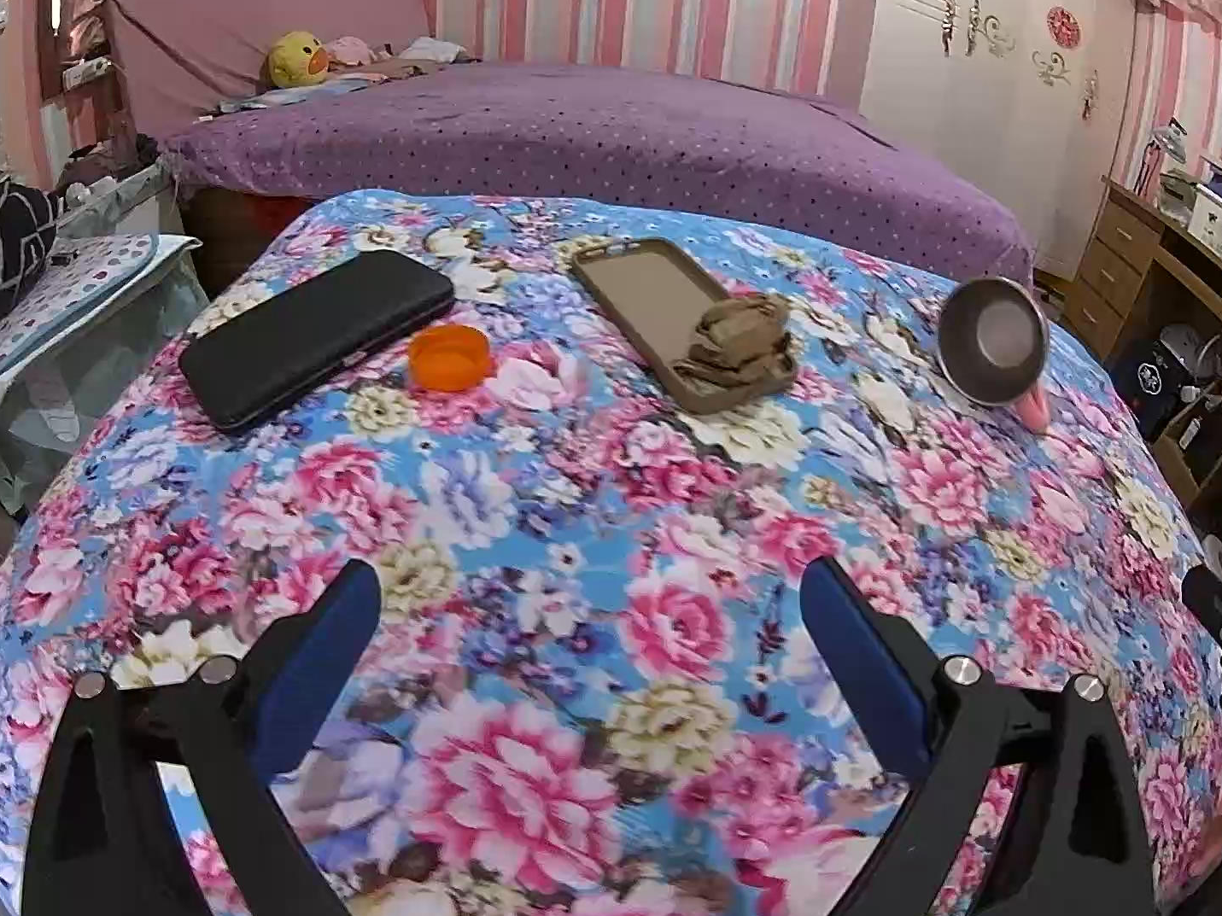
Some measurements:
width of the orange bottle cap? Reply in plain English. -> 4.2 centimeters or so.
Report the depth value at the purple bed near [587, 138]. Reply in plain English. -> Roughly 85.3 centimeters from the viewpoint.
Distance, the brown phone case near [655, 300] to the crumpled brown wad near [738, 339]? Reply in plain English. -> It comes to 8.8 centimeters.
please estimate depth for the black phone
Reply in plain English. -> Somewhere near 23.6 centimeters.
